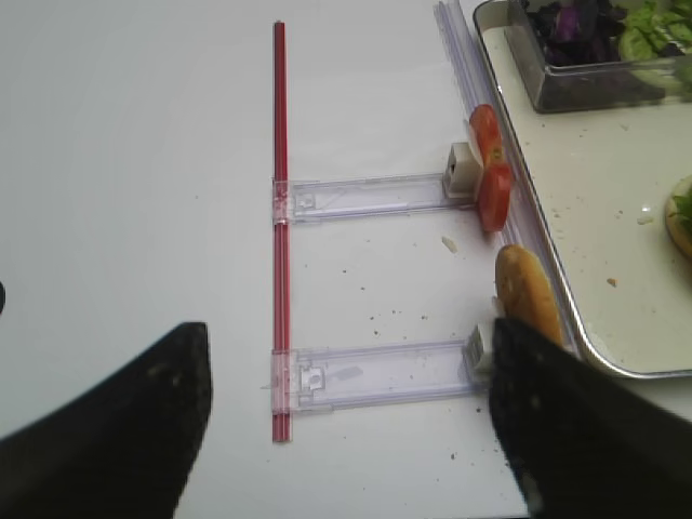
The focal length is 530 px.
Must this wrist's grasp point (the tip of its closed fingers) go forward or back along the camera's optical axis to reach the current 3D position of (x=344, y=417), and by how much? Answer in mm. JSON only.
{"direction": "forward", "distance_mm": 193}

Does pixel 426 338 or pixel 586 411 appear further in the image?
pixel 426 338

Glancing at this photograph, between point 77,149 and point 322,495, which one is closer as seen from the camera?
point 322,495

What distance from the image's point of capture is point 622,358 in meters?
0.328

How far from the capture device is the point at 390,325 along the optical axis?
0.344 meters

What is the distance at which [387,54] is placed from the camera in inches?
19.33

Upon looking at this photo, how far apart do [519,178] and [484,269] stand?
77mm

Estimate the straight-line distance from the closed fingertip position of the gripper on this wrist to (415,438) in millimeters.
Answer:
210

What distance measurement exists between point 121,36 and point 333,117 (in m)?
0.227

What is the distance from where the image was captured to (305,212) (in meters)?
0.394

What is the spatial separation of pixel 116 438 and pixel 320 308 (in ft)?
0.911

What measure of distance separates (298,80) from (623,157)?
0.274 metres

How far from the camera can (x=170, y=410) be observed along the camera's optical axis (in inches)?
3.75

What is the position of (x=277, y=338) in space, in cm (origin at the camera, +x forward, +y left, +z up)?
(33.9, 4.5, -6.6)

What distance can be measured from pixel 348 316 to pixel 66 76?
1.122 feet

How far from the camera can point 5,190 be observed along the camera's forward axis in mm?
407

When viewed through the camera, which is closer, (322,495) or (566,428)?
(566,428)

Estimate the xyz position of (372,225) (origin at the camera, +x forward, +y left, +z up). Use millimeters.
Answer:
(388, -19, 7)

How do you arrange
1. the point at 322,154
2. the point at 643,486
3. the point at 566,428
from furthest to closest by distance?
the point at 322,154 > the point at 566,428 > the point at 643,486

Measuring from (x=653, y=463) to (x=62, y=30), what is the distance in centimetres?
58.4

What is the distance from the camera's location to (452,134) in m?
0.439

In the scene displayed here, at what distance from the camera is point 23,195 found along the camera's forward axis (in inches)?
15.93

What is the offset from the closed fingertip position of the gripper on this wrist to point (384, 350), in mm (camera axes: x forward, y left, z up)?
(214, -23, -45)

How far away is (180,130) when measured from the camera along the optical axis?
0.438 meters

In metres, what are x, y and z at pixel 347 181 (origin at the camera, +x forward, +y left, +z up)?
(0.410, 0.000, 0.042)

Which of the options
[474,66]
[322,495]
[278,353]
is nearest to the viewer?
[322,495]

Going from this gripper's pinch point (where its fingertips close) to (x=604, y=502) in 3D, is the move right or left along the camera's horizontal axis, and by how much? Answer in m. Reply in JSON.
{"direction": "right", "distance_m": 0.035}
